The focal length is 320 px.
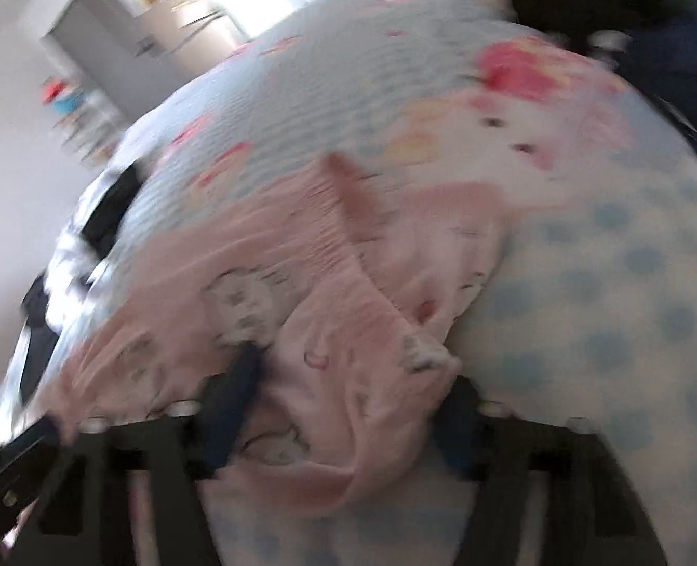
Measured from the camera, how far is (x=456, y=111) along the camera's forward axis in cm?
20.0

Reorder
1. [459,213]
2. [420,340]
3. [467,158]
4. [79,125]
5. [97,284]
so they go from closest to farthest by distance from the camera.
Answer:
[420,340] → [459,213] → [467,158] → [97,284] → [79,125]

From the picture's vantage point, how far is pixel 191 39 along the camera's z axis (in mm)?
1421

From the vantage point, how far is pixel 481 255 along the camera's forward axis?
0.124m

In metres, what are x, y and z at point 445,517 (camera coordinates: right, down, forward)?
(0.033, 0.080, 0.083)

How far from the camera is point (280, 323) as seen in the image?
0.400 ft

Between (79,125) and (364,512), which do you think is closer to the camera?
(364,512)

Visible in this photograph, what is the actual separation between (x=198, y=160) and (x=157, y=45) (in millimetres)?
2426

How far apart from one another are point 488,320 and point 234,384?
93mm

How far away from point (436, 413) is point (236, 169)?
320 mm

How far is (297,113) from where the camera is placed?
324mm

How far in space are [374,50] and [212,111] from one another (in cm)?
42.3

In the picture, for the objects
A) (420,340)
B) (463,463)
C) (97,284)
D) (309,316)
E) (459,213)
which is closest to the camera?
(463,463)

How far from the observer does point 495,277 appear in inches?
4.85

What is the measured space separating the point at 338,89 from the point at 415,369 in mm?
333

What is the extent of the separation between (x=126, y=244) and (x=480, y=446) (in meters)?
0.511

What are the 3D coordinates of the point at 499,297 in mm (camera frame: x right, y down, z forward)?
(60, 6, 118)

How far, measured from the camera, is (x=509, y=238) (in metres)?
0.129

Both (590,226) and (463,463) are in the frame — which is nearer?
(463,463)

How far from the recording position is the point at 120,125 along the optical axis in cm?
212.8

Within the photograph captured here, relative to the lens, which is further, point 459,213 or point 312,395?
point 459,213

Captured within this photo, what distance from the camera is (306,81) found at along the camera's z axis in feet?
1.263

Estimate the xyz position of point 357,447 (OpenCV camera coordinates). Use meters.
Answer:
(0.003, 0.049, 0.087)
